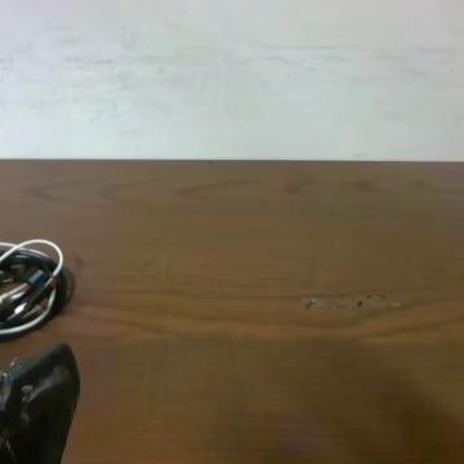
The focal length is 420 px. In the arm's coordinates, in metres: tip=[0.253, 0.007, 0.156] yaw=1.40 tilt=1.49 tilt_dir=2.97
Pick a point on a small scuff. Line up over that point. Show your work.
Small scuff: at (351, 303)
Going straight down, the gripper lands: below the picture
Error right in the picture ≈ 0.062 m
Error up in the picture ≈ 0.223 m
Picture right, in the arm's axes = (cos(yaw), sin(yaw)) = (cos(1.40), sin(1.40)) = (0.170, 0.985)
Picture up, in the arm's axes = (-sin(yaw), cos(yaw)) = (-0.985, 0.170)
Move = error right * picture right + error up * picture up = 0.062 * (0.170, 0.985) + 0.223 * (-0.985, 0.170) = (-0.209, 0.099) m
Goal = tip + move = (0.253, 0.007) + (-0.209, 0.099) = (0.044, 0.106) m
Distance to move = sqrt((-0.209)^2 + 0.099^2) = 0.231 m
Lined up already (within 0.02 m)? 0.231 >= 0.02, so no
